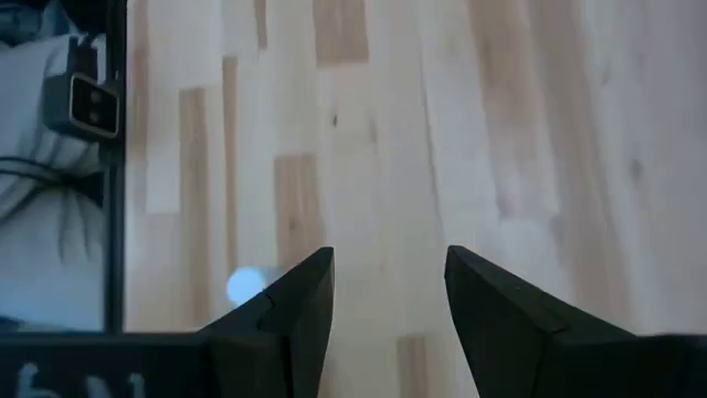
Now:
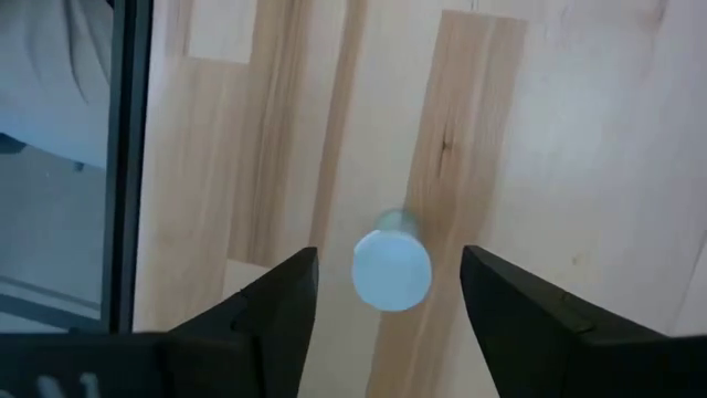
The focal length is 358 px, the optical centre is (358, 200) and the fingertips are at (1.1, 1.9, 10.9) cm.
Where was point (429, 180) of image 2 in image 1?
[287, 247]
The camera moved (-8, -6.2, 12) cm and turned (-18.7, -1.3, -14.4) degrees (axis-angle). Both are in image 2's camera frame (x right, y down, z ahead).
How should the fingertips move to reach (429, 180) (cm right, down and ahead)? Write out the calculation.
Match in image 1: (287, 247)
Lens distortion: small
Without the rotation = (287, 247) rotated by (18.7, 1.3, 14.4) degrees = (299, 112)
Parallax in x = 299 - 429 = -130 px
Pixels from centre = 299 - 358 = -59 px
Depth = (focal length * move right - pixels from centre * move ahead) / parallax = (358 * (-8) - (-59) * 12) / (-130) = (-2864 - (-708)) / (-130) = -2156 / (-130) = 16.6 cm
Right of the camera = (x - centre x) * depth / focal length = (429 - 358) * 16.6 / 358 = 3.3 cm
Down from the camera = (y - centre y) * depth / focal length = (180 - 200) * 16.6 / 358 = -0.9 cm
From the fingertips = (right, down, depth) - fingertips = (3.3, -0.9, 16.6) - (1.1, 1.9, 10.9) = (2.2, -2.8, 5.7) cm
If I closed now, would that point be between the fingertips? no
